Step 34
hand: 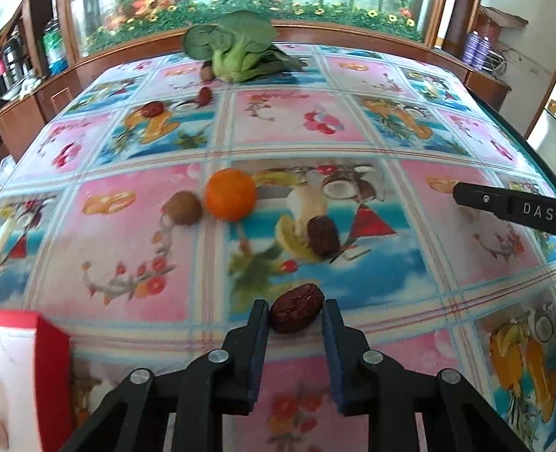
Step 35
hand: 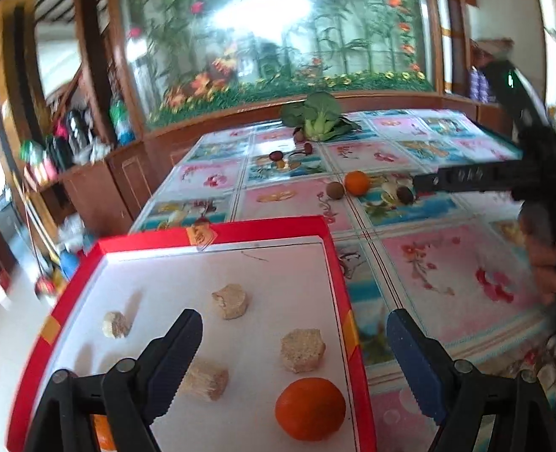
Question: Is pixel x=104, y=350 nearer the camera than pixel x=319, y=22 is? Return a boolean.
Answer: True

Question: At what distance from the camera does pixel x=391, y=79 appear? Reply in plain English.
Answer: Along the camera's viewing axis, pixel x=391, y=79 is 1212 mm out.

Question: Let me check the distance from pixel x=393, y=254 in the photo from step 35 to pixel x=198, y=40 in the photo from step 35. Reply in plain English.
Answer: A string stretched from pixel x=393, y=254 in the photo from step 35 to pixel x=198, y=40 in the photo from step 35 would measure 1415 mm.

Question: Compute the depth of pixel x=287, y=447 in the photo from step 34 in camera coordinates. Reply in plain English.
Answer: The camera is separated from pixel x=287, y=447 in the photo from step 34 by 83 mm.

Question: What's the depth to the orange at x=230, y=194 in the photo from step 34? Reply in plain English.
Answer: The estimated depth of the orange at x=230, y=194 in the photo from step 34 from the camera is 146 mm.

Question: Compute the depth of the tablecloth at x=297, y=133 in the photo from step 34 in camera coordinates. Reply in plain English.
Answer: In camera coordinates, the tablecloth at x=297, y=133 in the photo from step 34 has a depth of 226 mm.

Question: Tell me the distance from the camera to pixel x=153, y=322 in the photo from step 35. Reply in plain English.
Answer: Pixel x=153, y=322 in the photo from step 35 has a depth from the camera of 182 mm.

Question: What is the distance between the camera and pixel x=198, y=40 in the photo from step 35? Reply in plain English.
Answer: The picture puts pixel x=198, y=40 in the photo from step 35 at a depth of 1066 mm.

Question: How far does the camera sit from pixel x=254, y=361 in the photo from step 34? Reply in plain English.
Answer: From the lens, pixel x=254, y=361 in the photo from step 34 is about 75 mm away.

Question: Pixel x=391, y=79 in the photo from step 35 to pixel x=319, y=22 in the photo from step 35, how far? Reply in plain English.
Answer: Going straight from pixel x=391, y=79 in the photo from step 35 to pixel x=319, y=22 in the photo from step 35 covers 511 mm.

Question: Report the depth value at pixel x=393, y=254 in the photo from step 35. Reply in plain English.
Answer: The estimated depth of pixel x=393, y=254 in the photo from step 35 from the camera is 218 mm.

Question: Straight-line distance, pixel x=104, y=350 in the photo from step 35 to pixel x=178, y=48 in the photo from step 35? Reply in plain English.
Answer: The estimated distance from pixel x=178, y=48 in the photo from step 35 to pixel x=104, y=350 in the photo from step 35 is 1448 mm.

